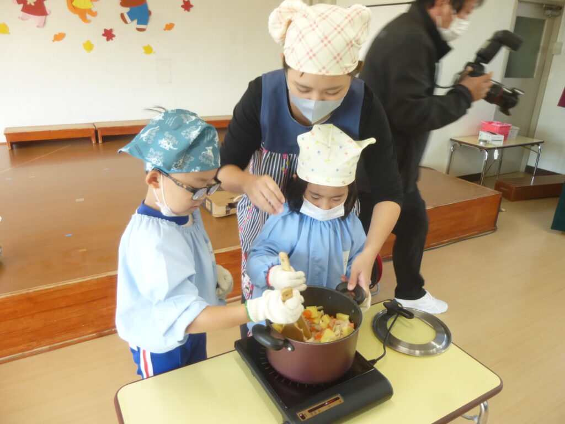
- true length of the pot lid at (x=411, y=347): 23 centimetres
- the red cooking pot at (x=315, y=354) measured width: 22 centimetres
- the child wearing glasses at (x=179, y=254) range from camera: 131 centimetres
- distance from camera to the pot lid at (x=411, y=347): 148 centimetres
